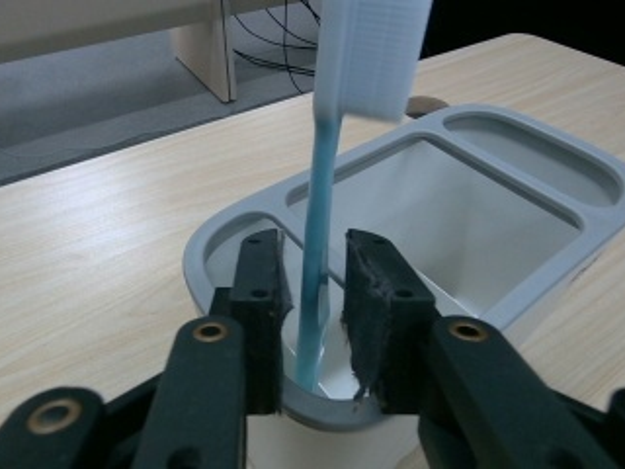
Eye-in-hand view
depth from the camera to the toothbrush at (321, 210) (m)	0.092
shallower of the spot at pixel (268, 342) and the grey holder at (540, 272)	spot at pixel (268, 342)
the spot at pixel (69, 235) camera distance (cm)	27.4
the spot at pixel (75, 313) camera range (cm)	23.1
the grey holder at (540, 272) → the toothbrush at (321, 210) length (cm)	6.7
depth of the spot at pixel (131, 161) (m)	0.337
